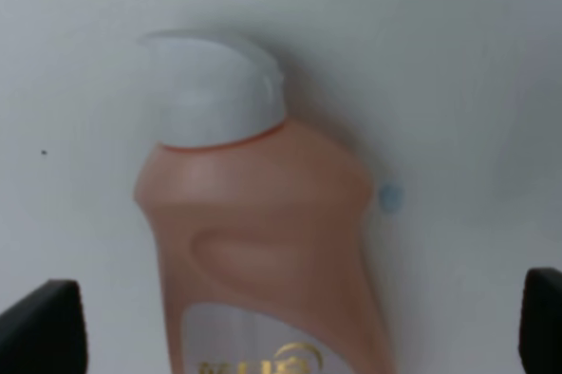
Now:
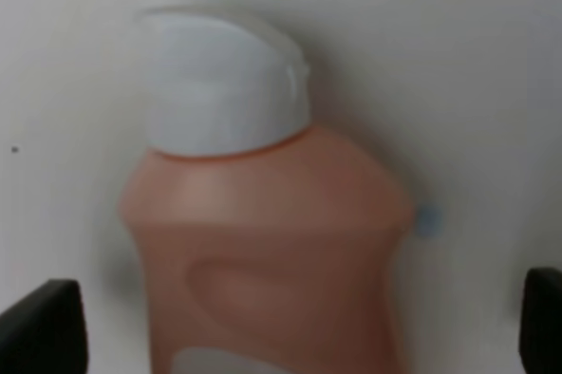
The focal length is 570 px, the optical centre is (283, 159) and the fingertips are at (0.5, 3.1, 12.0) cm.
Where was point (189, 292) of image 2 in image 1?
[194, 257]
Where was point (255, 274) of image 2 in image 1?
[247, 240]
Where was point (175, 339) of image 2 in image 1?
[185, 297]
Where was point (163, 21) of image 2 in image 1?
[162, 39]
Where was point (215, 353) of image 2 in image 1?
[218, 308]
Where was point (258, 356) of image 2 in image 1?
[253, 308]
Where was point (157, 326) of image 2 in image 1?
[169, 287]
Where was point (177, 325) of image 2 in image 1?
[185, 285]
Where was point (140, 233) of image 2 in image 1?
[152, 213]
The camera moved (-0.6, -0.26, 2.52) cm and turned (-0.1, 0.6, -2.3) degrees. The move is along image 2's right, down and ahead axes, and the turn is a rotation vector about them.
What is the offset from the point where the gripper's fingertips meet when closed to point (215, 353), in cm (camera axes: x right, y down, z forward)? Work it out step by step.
Match in image 1: (218, 308)
Lens distortion: small
Corrected for the turn = (218, 308) rotated by (0.1, -0.6, 2.3) degrees = (206, 304)
Disparity in y = 304 - 353 = -49 px
Pixels from centre = 304 - 159 = 145 px
Depth = (focal length · move down - pixels from centre · move ahead) / disparity = (570 · (-0.26) - 145 · 2.52) / (-49) = (-148.2 - 365.4) / (-49) = -513.6 / (-49) = 10.5 cm
Right of the camera = (x - centre x) · depth / focal length = (215 - 283) · 10.5 / 570 = -1.3 cm
Down from the camera = (y - centre y) · depth / focal length = (353 - 159) · 10.5 / 570 = 3.6 cm
Offset = (right, down, depth) - fingertips = (-1.3, 3.6, 10.5) - (0.5, 3.1, 12.0) = (-1.8, 0.5, -1.5) cm
Would closing now pinch that exact spot? yes
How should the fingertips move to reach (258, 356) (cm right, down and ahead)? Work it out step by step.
Match in image 1: (253, 308)
Lens distortion: small
Corrected for the turn = (253, 308) rotated by (0.1, -0.6, 2.3) degrees = (241, 306)
Disparity in y = 306 - 356 = -50 px
Pixels from centre = 306 - 159 = 147 px
Depth = (focal length · move down - pixels from centre · move ahead) / disparity = (570 · (-0.26) - 147 · 2.52) / (-50) = (-148.2 - 370.44) / (-50) = -518.64 / (-50) = 10.4 cm
Right of the camera = (x - centre x) · depth / focal length = (258 - 283) · 10.4 / 570 = -0.5 cm
Down from the camera = (y - centre y) · depth / focal length = (356 - 159) · 10.4 / 570 = 3.6 cm
Offset = (right, down, depth) - fingertips = (-0.5, 3.6, 10.4) - (0.5, 3.1, 12.0) = (-1.0, 0.5, -1.6) cm
Would closing now pinch that exact spot? yes
